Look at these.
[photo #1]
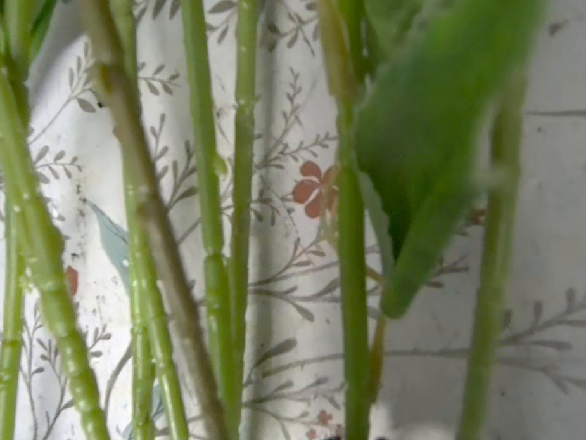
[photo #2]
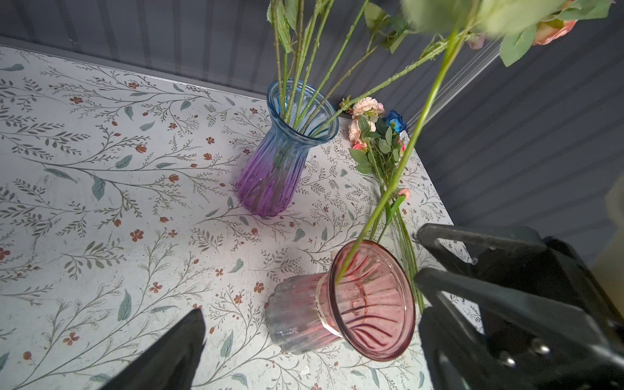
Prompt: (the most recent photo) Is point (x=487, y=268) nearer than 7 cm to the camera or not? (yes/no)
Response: No

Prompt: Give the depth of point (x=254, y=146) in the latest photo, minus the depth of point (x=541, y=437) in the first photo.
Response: 41.0 cm

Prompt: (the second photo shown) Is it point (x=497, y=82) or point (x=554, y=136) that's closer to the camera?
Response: Point (x=554, y=136)

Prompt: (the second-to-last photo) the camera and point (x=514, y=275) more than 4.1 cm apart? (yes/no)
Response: Yes

